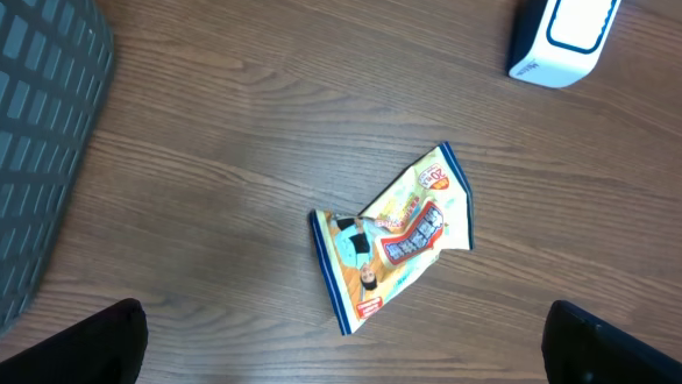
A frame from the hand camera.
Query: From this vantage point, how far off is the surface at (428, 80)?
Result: 483 mm.
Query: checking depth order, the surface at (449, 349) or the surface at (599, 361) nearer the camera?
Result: The surface at (599, 361).
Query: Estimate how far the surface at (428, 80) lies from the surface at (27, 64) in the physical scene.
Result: 404 mm.
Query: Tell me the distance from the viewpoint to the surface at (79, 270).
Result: 407 mm.
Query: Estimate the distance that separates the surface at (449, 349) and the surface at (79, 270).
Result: 443 mm.
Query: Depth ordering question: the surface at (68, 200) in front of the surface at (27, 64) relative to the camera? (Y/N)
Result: N.
